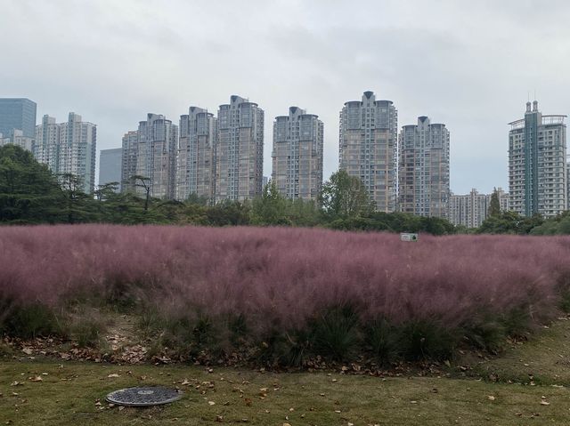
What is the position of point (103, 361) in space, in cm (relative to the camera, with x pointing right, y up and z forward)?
(-215, -176, 538)

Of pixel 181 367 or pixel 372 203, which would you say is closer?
pixel 181 367

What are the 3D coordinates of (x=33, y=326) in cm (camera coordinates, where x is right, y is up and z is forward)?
(-328, -149, 592)

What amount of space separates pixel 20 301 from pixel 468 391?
5.59 metres

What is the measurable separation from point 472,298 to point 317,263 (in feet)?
7.18

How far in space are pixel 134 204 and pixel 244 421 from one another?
29104 millimetres

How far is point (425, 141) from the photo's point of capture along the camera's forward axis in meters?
62.9

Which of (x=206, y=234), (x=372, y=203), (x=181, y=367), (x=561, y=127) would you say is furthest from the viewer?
(x=561, y=127)

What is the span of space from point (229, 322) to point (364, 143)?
55911 mm

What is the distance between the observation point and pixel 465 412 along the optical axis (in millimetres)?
4074

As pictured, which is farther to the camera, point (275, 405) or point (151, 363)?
point (151, 363)

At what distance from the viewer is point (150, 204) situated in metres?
33.3

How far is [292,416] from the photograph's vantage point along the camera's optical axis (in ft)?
12.7

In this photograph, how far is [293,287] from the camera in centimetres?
576

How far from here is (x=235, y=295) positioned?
229 inches

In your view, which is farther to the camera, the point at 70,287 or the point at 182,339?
the point at 70,287

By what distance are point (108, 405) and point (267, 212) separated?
28.8 m

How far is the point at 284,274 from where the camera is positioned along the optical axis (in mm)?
6281

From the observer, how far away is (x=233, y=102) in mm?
64125

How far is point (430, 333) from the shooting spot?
18.1ft

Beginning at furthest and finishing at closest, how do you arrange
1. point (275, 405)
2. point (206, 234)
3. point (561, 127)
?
point (561, 127)
point (206, 234)
point (275, 405)

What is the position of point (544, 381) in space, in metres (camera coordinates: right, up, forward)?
(2.93, -1.91, 5.13)

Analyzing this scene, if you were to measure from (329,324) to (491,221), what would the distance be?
116 feet
